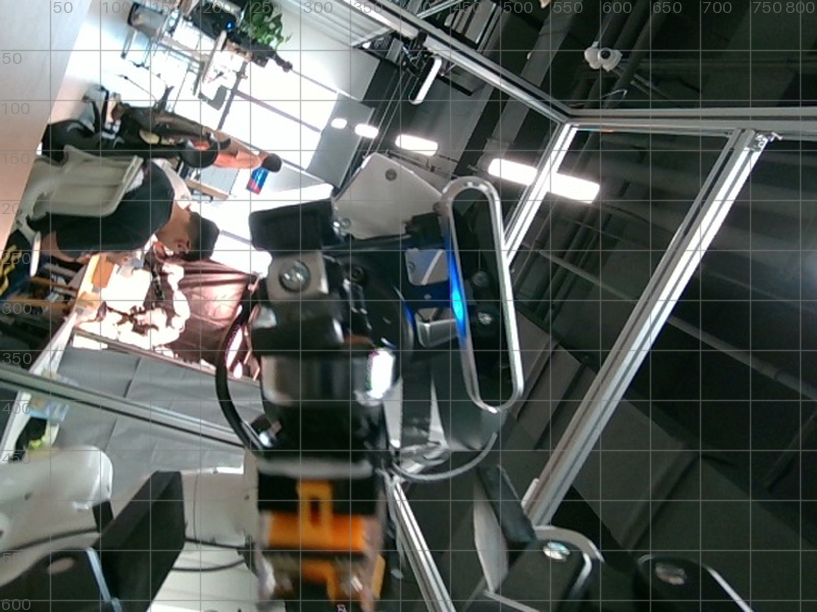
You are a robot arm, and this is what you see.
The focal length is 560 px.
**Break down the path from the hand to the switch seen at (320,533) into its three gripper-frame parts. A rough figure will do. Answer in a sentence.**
In the tool frame, the switch seen at (320,533) is offset from the fingertips by 0 inches to the left, 2 inches down and 2 inches forward.

